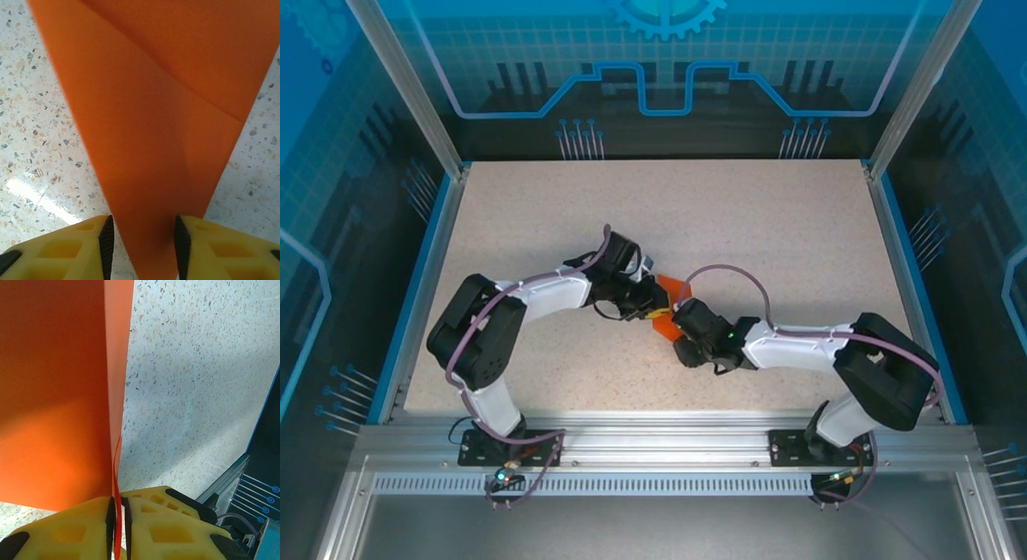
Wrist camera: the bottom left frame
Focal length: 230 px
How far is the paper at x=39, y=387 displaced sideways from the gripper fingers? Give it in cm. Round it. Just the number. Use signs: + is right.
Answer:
-4
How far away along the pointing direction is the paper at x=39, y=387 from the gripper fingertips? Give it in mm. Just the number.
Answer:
33
